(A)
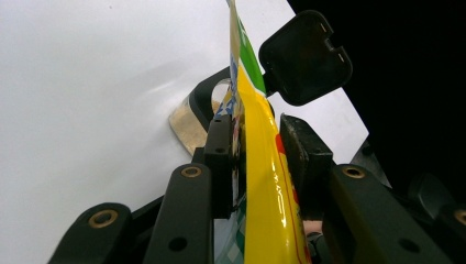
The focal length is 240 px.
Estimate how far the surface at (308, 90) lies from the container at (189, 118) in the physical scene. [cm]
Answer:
Somewhere around 11.6 cm.
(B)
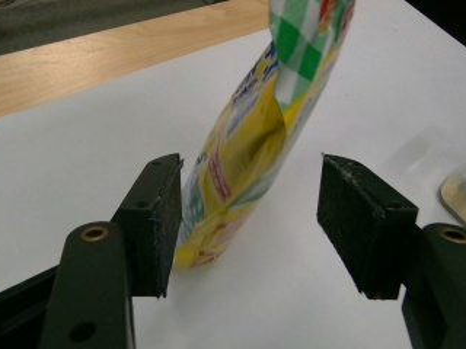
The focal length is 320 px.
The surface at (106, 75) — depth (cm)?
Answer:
31.0 cm or so.
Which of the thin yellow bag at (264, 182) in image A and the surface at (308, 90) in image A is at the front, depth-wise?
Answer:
The thin yellow bag at (264, 182) in image A is closer.
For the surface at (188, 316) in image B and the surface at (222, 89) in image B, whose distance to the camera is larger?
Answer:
The surface at (222, 89) in image B, I'd say.
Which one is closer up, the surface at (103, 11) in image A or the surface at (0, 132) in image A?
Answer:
The surface at (0, 132) in image A sits closer.
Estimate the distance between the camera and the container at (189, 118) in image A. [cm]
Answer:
22.8 cm.
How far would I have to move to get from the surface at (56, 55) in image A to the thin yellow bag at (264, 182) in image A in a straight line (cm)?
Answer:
I get 25.6 cm.
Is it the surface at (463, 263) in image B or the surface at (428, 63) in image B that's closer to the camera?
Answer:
Going with the surface at (463, 263) in image B.
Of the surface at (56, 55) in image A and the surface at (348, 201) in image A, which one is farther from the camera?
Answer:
The more distant is the surface at (56, 55) in image A.
